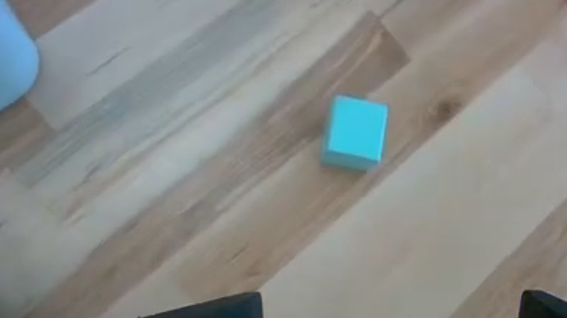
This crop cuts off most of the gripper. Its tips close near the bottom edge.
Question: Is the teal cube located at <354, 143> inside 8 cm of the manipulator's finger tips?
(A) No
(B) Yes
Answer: A

